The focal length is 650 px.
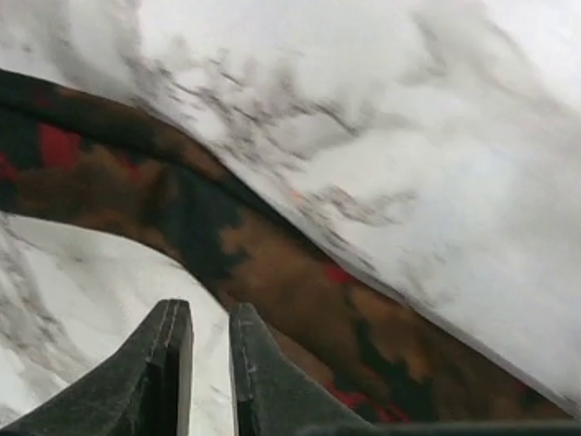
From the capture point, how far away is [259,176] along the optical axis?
0.699 feet

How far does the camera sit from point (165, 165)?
0.706 ft

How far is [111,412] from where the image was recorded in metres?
0.080

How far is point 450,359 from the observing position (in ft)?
0.608

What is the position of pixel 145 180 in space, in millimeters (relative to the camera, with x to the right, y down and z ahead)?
(-49, -13, 214)

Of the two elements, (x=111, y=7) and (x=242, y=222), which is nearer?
(x=242, y=222)

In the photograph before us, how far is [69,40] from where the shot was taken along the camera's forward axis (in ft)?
0.788

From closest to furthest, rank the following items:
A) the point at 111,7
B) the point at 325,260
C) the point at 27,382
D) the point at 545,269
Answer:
the point at 545,269 → the point at 325,260 → the point at 111,7 → the point at 27,382

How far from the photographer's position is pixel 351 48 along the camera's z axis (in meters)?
0.193

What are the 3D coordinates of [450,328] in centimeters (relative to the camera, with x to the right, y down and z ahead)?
(4.6, 3.2, 19.3)

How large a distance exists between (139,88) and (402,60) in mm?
96

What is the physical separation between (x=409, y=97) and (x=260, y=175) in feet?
0.177

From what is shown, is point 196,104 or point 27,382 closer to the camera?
point 196,104

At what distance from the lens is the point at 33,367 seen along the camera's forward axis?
0.912ft

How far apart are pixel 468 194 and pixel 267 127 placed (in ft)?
0.216

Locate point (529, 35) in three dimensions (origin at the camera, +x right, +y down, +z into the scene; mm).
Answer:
(61, -47, 172)

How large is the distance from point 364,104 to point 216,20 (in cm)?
5.8

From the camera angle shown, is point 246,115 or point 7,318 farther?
point 7,318

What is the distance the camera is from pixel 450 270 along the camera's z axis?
0.190 metres

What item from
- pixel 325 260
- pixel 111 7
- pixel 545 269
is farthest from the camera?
pixel 111 7

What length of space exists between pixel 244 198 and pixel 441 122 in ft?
0.219

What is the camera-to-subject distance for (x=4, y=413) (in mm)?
294

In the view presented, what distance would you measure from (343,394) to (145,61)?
0.131 m
